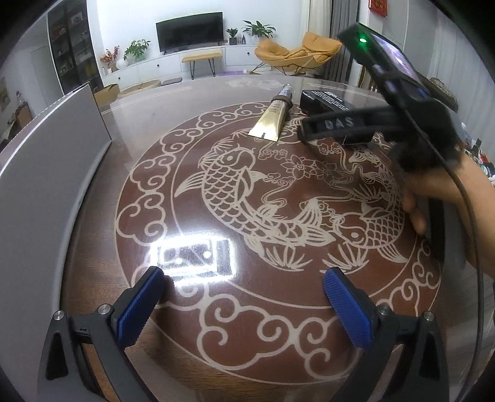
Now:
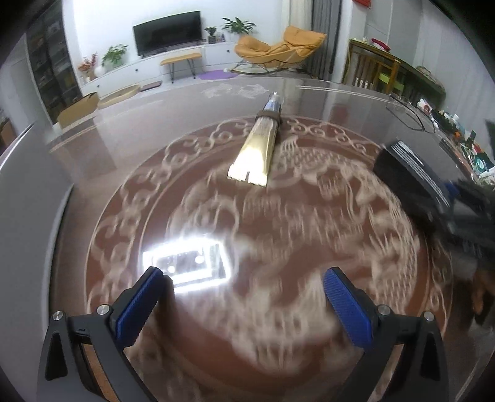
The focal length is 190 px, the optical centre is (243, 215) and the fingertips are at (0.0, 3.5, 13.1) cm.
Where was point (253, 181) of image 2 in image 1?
[268, 138]
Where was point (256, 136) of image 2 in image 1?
[270, 112]
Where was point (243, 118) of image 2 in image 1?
[261, 102]
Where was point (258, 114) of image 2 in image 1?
[274, 98]
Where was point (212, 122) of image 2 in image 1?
[235, 103]
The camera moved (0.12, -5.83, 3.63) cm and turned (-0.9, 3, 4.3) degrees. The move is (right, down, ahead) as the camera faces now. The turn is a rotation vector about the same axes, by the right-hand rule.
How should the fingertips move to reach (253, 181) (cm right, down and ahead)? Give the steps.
Same point in image 1: (268, 138)
Lens distortion: too large to triangulate
Estimated depth ≈ 15.9 cm
Right of the camera = (x − centre x) × depth ÷ focal length = (253 − 243) × 15.9 ÷ 190 = 0.8 cm
Down from the camera = (y − centre y) × depth ÷ focal length = (181 − 215) × 15.9 ÷ 190 = -2.8 cm
Offset = (right, down, depth) − fingertips = (0.8, -2.8, 15.9) − (0.0, 3.5, 13.1) = (0.8, -6.3, 2.8) cm
Would the fingertips close on that exact spot? no
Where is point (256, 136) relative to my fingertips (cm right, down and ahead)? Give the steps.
Same point in image 1: (270, 112)
Lens distortion: too large to triangulate
Estimated depth ≈ 17.8 cm
Right of the camera ≈ 1.3 cm
Down from the camera ≈ -7.9 cm
Offset = (right, down, depth) − fingertips = (1.3, -7.9, 17.8) − (0.0, 3.5, 13.1) = (1.3, -11.4, 4.7) cm
Would the fingertips close on that exact spot? no
